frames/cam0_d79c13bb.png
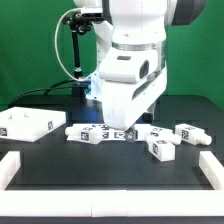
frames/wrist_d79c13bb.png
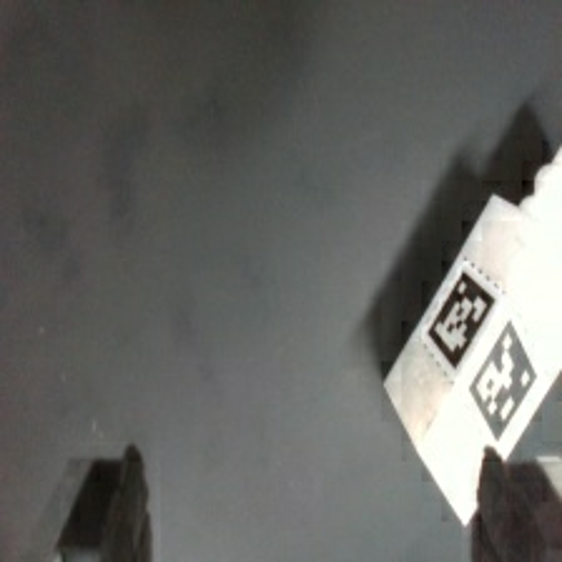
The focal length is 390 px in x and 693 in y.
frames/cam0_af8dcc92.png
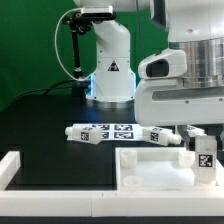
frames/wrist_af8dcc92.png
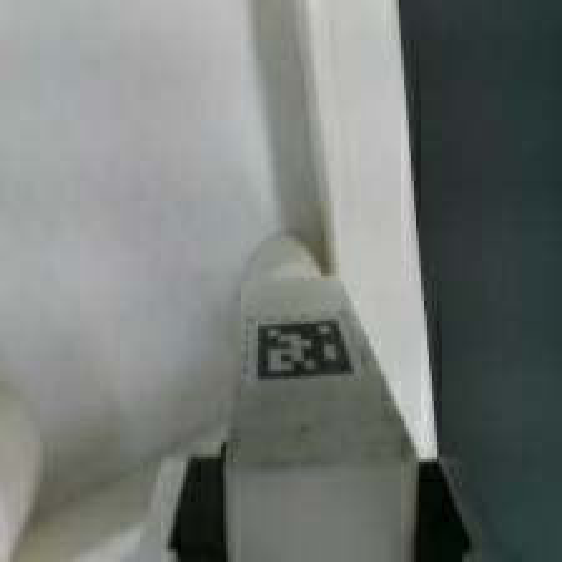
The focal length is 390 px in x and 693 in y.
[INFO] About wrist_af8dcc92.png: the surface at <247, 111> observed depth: 147mm.
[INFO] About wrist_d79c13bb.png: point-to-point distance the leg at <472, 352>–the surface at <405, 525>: 69mm.
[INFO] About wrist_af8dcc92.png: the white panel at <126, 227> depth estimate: 148mm.
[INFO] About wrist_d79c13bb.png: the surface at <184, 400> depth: 156mm.
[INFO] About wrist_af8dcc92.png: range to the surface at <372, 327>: 138mm.
